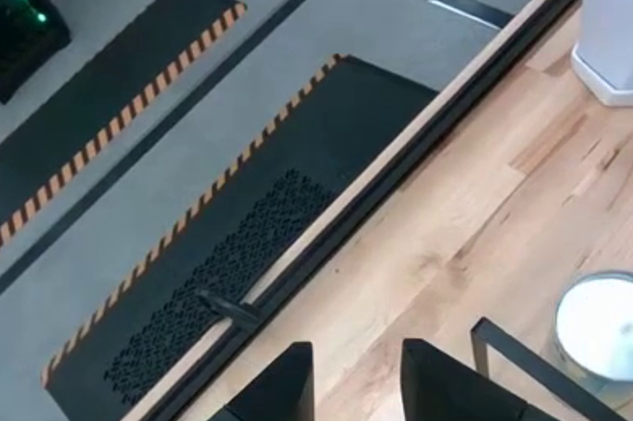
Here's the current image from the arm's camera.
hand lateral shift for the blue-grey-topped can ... Right 168 mm
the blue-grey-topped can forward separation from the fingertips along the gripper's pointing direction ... 173 mm
